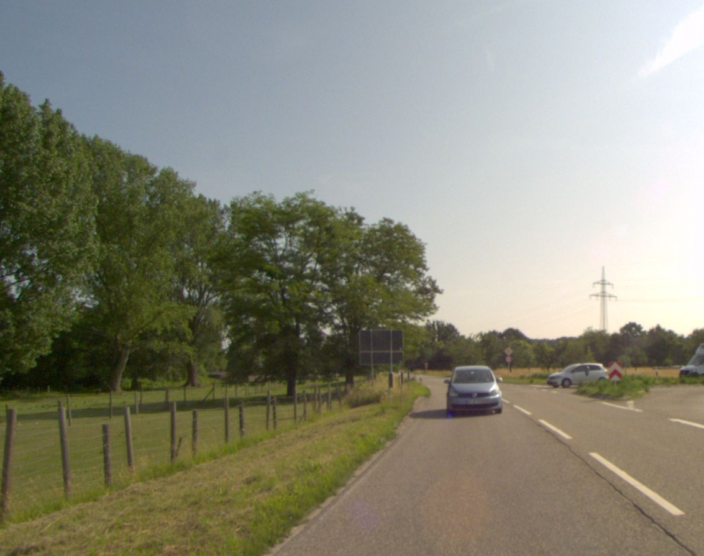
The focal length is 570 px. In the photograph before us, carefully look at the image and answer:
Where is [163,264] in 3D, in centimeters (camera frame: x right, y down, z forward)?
(-2302, -101, 8350)

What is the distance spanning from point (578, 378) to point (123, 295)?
220 ft

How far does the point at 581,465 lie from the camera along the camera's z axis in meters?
7.96

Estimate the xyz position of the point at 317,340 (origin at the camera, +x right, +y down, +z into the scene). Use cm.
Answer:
(-245, 536, 4964)

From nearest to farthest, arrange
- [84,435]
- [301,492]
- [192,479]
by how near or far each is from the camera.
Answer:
[301,492] < [192,479] < [84,435]

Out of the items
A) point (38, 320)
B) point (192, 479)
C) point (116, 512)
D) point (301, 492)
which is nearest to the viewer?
point (301, 492)

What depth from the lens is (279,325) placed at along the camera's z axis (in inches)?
1804

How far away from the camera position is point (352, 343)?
168ft

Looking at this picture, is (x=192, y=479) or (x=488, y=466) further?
(x=192, y=479)

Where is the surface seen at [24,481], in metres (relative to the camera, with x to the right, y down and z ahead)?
(-7.91, 5.23, 16.05)

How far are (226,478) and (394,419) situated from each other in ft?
22.8

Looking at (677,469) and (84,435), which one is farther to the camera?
(84,435)

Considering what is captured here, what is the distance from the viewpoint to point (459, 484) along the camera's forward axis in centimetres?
748

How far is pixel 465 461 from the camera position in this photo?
9288mm

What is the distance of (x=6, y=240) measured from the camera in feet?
212

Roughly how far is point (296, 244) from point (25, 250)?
30.9 m

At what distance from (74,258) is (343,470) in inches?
2512

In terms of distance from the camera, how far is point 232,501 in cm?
760

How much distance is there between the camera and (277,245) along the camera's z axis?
53.6 m

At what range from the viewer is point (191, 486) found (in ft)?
34.2

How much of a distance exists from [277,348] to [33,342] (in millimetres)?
26038

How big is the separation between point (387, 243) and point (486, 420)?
3818 cm

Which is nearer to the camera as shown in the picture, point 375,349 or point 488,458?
point 488,458
